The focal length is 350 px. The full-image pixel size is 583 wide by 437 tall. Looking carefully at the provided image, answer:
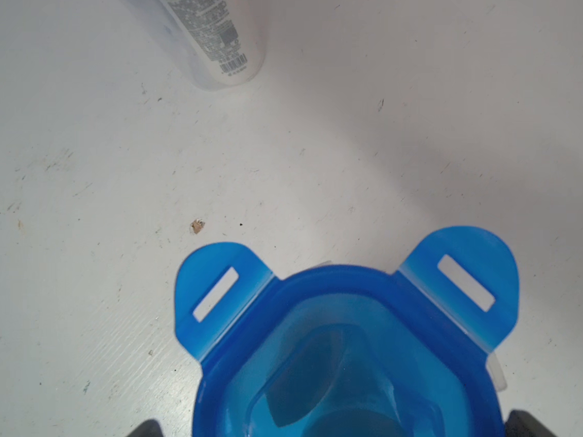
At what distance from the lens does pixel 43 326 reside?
27.2cm

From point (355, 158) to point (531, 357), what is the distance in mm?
171

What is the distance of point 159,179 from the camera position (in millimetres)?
279

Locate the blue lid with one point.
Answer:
(348,387)

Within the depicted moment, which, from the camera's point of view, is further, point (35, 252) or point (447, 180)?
point (35, 252)

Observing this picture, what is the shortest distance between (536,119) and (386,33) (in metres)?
0.12

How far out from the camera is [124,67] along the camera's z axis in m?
0.30

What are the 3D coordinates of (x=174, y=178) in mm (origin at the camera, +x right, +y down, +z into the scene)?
(-89, -28, 277)

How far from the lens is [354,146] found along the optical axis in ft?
0.84

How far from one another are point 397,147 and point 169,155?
17.6cm

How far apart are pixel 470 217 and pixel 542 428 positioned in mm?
180

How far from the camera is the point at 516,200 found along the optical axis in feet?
0.76

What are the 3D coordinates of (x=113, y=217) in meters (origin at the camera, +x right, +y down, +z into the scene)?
(-0.138, 0.001, 0.279)

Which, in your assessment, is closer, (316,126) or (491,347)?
(491,347)

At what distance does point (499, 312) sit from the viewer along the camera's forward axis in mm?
93

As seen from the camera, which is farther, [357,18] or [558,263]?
[357,18]

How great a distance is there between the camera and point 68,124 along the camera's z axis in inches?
11.91

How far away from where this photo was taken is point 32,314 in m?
0.28
